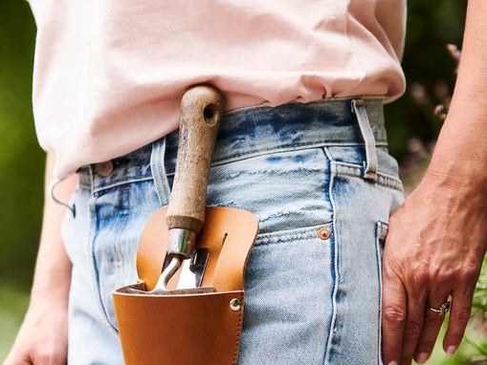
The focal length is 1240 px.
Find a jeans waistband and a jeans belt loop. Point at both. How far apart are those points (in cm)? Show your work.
Jeans waistband: at (258, 137), depth ≈ 96.8 cm
Jeans belt loop: at (366, 139), depth ≈ 98.0 cm
Offset across the image ≈ 8.6 cm
Depth offset = 98.0 - 96.8 = 1.2 cm
Distance = √(offset across the image² + depth offset²) = √(8.6² + 1.2²) = 8.7 cm
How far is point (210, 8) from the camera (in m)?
0.978
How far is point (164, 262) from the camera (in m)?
0.973
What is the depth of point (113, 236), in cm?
102.6
